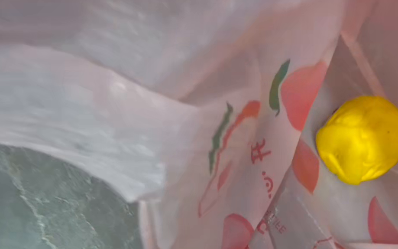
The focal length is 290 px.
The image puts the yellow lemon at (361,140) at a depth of 22.3 centimeters.
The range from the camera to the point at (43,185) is 20.9 centimeters.
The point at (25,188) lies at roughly 20.6 centimeters from the camera.
